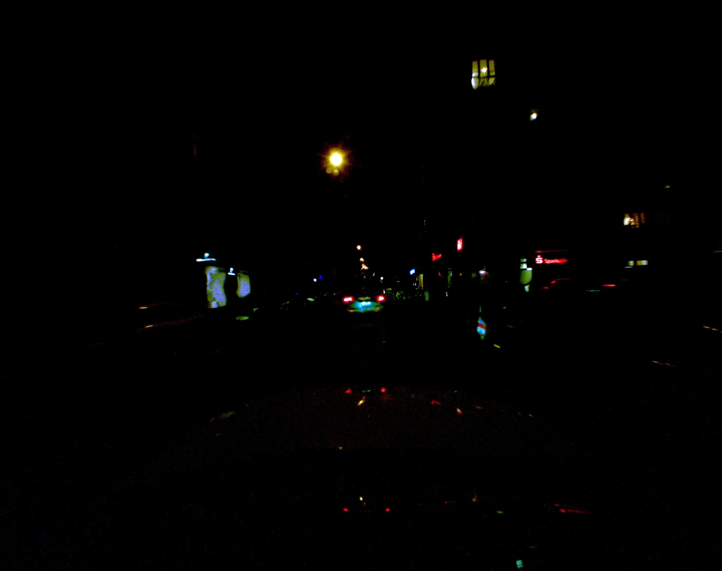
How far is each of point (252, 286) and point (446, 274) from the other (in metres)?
20.2

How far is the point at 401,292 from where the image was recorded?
2634 cm

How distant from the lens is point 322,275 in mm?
55446

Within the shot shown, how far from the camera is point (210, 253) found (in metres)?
14.4

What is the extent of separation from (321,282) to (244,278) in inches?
1216

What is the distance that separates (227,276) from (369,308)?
36.2 ft

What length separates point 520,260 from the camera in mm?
25060

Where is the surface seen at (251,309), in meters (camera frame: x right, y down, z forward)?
(-4.96, 1.07, 11.68)

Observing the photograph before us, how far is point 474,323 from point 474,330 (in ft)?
0.47

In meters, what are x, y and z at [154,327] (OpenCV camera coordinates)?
(-4.46, 0.90, 5.69)

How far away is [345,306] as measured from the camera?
11.8 meters

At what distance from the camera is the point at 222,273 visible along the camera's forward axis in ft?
57.1

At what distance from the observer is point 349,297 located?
11.8 meters

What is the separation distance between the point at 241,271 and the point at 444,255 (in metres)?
17.1

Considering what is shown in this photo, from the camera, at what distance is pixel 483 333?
17.2 feet

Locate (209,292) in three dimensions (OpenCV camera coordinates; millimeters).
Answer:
(-9970, 569, 17201)

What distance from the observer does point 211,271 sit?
1730 centimetres
